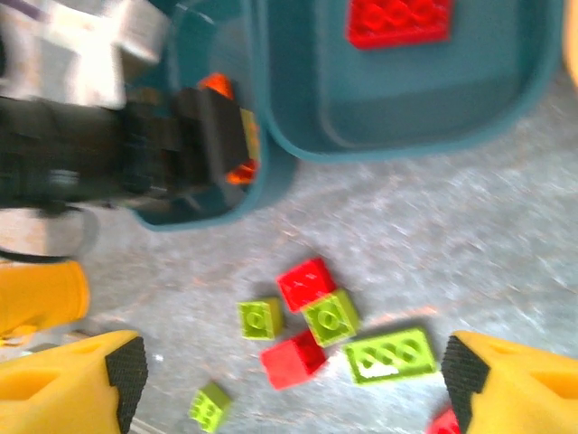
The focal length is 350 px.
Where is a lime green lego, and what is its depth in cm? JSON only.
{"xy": [400, 354], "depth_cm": 25.1}
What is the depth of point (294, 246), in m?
0.31
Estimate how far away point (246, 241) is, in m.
0.34
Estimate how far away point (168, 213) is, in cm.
33.4
